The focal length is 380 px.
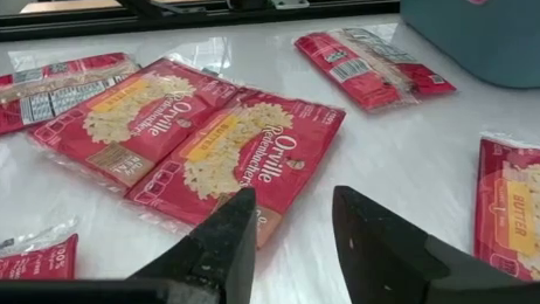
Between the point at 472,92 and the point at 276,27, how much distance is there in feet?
0.85

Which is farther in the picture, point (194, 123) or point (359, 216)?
point (194, 123)

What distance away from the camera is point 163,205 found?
249mm

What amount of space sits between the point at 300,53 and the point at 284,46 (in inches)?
1.07

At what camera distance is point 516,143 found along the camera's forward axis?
30.2 centimetres

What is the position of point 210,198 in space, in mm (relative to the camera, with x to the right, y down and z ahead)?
(-39, 30, 250)

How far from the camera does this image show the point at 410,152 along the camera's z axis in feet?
1.00

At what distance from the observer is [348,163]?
0.972 ft

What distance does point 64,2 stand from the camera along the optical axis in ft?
1.90

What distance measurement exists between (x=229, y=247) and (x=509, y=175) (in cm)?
26.5

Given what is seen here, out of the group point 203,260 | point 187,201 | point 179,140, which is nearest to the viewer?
point 203,260

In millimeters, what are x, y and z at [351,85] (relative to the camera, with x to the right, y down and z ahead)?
(79, -65, 370)

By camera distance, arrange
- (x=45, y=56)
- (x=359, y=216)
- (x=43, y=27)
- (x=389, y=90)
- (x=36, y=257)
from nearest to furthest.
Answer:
1. (x=359, y=216)
2. (x=36, y=257)
3. (x=389, y=90)
4. (x=45, y=56)
5. (x=43, y=27)

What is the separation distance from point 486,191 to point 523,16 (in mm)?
179

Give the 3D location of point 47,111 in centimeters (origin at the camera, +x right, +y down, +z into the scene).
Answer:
(-19.8, -3.6, 32.7)

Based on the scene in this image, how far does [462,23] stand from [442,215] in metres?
0.24

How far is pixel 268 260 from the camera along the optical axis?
0.23 metres

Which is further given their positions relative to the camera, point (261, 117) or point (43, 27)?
point (43, 27)

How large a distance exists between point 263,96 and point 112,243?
0.18m

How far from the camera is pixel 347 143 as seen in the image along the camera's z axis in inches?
12.38

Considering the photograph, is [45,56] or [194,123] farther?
[45,56]

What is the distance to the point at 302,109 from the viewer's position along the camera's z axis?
1.052 feet

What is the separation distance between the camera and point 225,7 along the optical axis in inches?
21.29
